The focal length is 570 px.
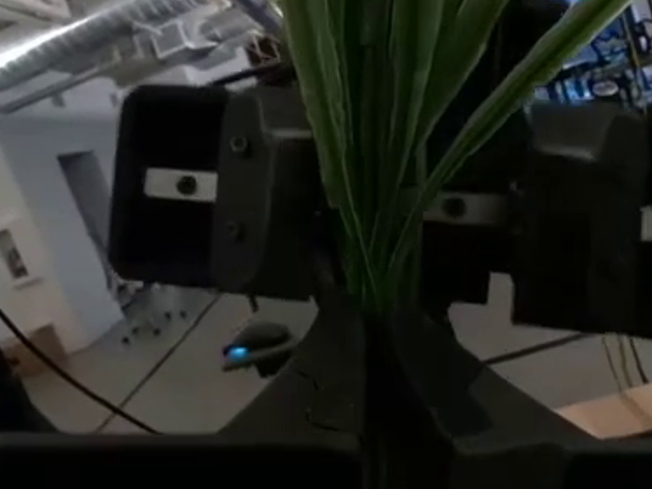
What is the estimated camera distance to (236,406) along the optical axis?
123.81 inches

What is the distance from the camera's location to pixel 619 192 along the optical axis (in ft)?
0.470

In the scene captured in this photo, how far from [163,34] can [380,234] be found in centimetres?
577.4

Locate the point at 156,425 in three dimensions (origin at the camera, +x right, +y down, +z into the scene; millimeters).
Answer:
(-968, 1030, 3248)

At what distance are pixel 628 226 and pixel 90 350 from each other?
5789mm

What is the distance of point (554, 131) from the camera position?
0.495ft

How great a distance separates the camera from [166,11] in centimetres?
487.4

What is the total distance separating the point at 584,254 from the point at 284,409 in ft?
0.361

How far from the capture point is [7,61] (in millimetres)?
4581

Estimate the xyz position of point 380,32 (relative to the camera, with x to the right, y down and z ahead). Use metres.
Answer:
(0.010, -0.040, 0.104)

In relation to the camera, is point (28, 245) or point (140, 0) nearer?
point (140, 0)

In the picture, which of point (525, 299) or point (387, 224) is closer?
point (387, 224)

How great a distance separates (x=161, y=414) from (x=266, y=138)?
3507 mm

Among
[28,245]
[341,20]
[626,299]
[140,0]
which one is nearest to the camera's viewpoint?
[341,20]

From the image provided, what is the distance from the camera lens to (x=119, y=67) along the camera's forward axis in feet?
17.866

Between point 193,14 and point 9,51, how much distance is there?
1578 mm

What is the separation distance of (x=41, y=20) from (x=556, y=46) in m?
5.257

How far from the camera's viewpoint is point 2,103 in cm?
524.3

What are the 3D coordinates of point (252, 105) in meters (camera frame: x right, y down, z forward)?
(-0.020, -0.038, 0.152)

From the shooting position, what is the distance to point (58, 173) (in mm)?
5576

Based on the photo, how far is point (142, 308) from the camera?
17.504 ft

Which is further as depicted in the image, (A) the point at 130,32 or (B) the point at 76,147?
(B) the point at 76,147

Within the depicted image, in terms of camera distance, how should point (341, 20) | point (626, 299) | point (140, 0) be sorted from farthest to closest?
point (140, 0) > point (626, 299) > point (341, 20)
